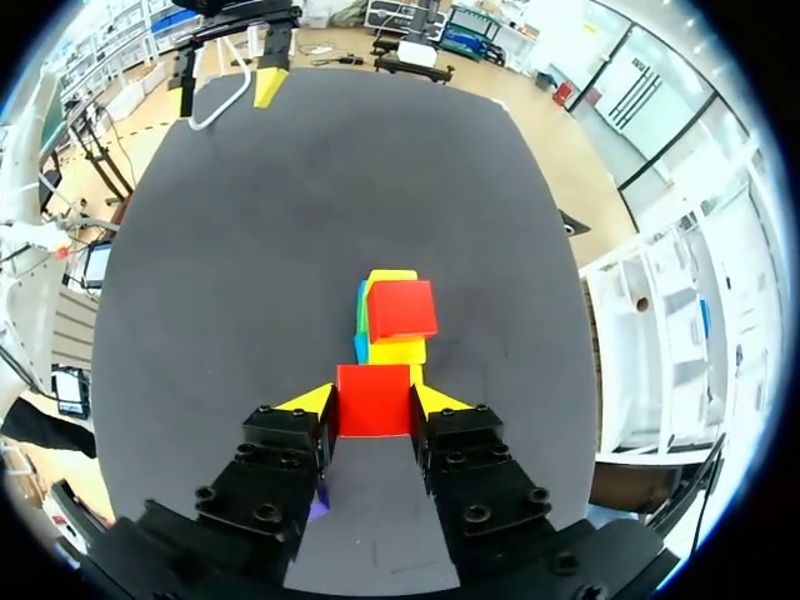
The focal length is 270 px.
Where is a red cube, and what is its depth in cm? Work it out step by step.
Location: (401, 311)
Opposite edges: (399, 282), (404, 338)
Size in pixels = √((404 − 399)² + (338 − 282)²) = 56 px
Physical size ≈ 2.8 cm
Depth = focal length × physical size / size in pixels = 270 × 2.8 / 56 = 13.5 cm
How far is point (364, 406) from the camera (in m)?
0.103
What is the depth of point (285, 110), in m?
0.319
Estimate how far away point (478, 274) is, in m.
0.284
